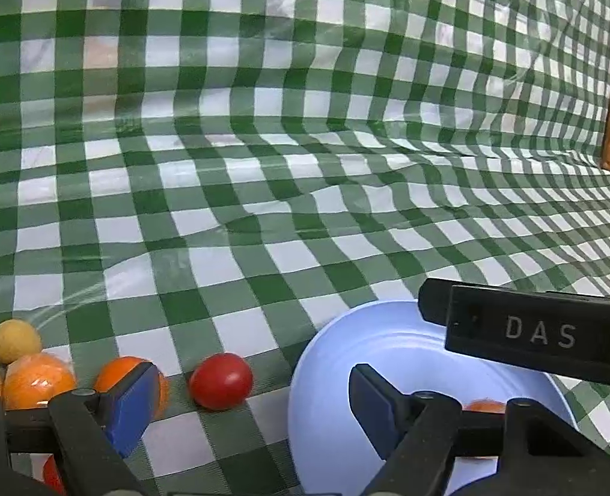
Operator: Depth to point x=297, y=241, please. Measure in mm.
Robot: 349 millimeters
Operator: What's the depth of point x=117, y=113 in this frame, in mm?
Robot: 394 millimeters
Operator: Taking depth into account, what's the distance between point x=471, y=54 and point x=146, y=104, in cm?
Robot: 44.7 centimeters
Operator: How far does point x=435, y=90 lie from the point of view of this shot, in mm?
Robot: 573 millimeters
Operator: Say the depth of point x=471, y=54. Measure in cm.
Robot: 56.5 centimeters
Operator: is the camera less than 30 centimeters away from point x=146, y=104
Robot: no
